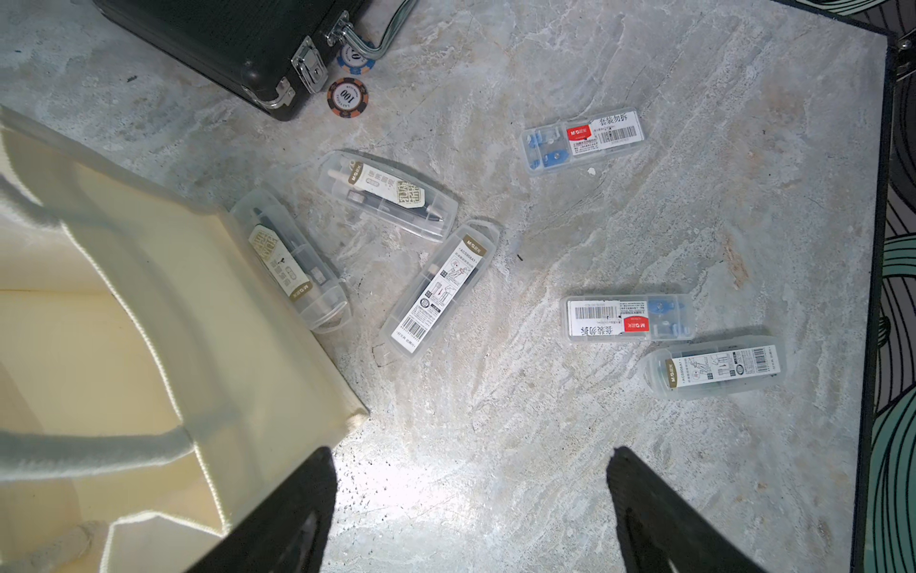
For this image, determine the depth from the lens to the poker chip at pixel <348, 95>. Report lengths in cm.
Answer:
approximately 33.0 cm
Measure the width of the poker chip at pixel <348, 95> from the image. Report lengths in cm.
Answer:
approximately 4.1 cm
